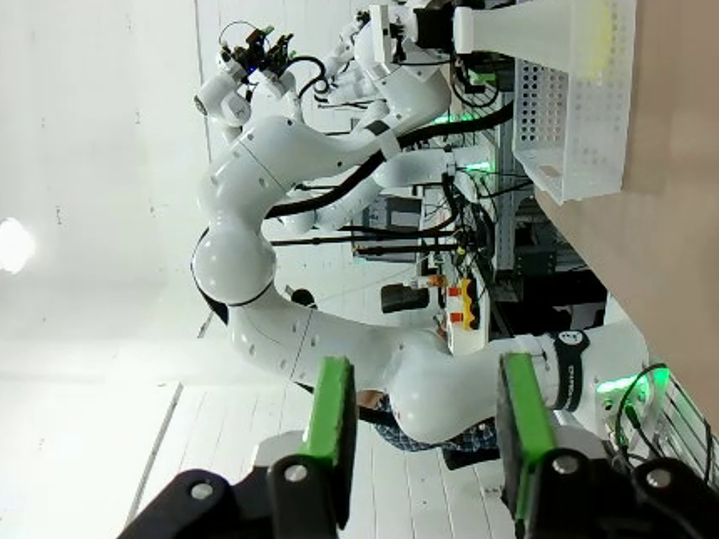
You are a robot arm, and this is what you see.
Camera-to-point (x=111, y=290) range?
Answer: roughly 500cm
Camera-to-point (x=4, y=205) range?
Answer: roughly 442cm
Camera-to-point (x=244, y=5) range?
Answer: roughly 393cm
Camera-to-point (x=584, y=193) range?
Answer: roughly 63cm
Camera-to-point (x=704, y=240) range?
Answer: roughly 45cm
